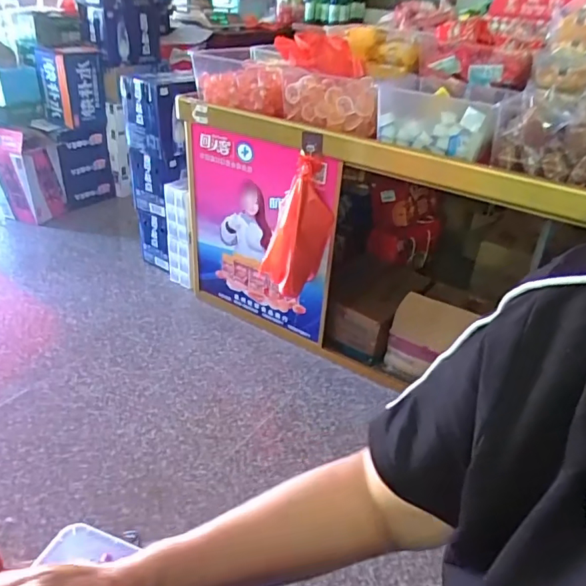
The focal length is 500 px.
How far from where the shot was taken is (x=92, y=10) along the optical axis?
229.1 cm

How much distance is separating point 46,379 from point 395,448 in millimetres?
1516

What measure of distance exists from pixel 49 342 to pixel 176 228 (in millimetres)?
627

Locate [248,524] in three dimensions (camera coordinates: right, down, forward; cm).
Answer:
(-3.5, 18.0, 38.5)

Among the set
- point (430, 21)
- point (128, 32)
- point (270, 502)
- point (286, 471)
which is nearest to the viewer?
point (270, 502)

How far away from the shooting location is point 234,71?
5.049 ft

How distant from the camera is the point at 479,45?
4.790ft

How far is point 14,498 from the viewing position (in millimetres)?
1189

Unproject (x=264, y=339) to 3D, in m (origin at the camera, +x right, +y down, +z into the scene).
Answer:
(-0.106, 0.172, 1.816)

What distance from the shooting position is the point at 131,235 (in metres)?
2.704

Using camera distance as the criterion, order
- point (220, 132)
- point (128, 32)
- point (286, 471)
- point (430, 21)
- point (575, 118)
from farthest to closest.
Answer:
point (128, 32) → point (430, 21) → point (220, 132) → point (286, 471) → point (575, 118)

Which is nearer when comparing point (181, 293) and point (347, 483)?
point (347, 483)

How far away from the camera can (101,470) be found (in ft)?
4.184

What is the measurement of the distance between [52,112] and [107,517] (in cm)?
213.0

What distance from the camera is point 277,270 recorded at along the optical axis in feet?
4.928

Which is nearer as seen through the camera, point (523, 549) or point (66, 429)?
point (523, 549)

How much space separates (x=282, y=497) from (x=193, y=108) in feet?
4.642

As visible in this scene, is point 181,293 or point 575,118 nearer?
point 575,118

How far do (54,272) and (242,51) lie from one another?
4.140ft

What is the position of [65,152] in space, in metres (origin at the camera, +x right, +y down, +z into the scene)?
(-1.178, -0.726, 2.566)

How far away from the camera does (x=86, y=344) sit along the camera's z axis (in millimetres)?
1718

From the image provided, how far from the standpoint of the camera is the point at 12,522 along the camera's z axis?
1.143 m

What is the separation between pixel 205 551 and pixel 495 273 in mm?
1943
